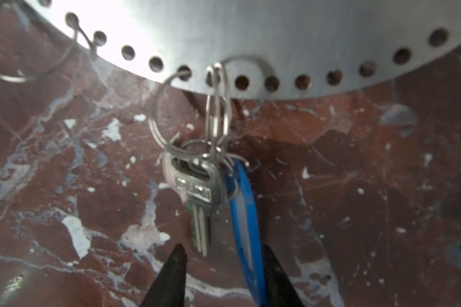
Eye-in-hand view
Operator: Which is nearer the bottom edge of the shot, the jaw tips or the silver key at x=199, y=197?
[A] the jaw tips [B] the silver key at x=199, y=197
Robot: A
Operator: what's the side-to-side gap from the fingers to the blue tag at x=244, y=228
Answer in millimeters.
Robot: Right: 11 millimeters
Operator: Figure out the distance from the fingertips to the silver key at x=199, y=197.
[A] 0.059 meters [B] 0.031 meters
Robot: B
